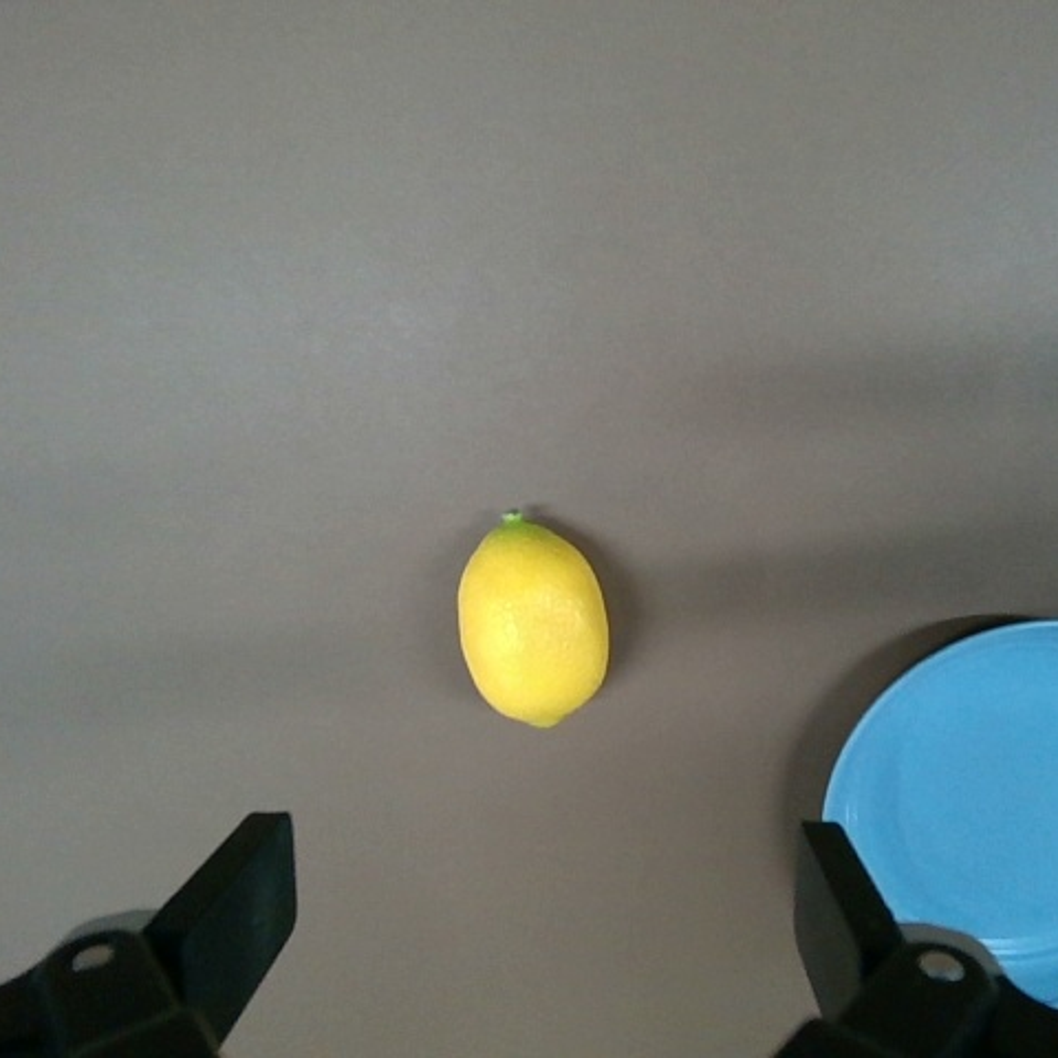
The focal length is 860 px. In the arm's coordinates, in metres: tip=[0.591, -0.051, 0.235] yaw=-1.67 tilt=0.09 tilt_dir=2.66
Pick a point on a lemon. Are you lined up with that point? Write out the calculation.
Lemon: pixel (532, 611)
Where the gripper would land: (591, 609)
Offset right in the image ≈ -0.022 m
Offset up in the image ≈ 0.002 m
Image right, in the arm's axes = (cos(yaw), sin(yaw)) = (cos(-1.67), sin(-1.67)) = (-0.099, -0.995)
Image up, in the arm's axes = (-sin(yaw), cos(yaw)) = (0.995, -0.099)
Move = offset right * image right + offset up * image up = -0.022 * (-0.099, -0.995) + 0.002 * (0.995, -0.099) = (0.004, 0.022) m
New position = tip + move = (0.591, -0.051) + (0.004, 0.022) = (0.595, -0.029) m
Length of the move = sqrt(0.004^2 + 0.022^2) = 0.022 m
Lined up (within 0.02 m)? 0.022 >= 0.02, so no
